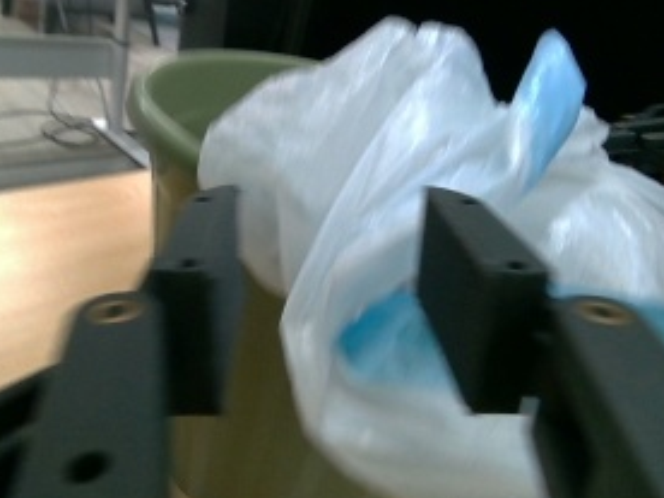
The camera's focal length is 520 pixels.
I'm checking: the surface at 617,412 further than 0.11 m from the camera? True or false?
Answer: False.
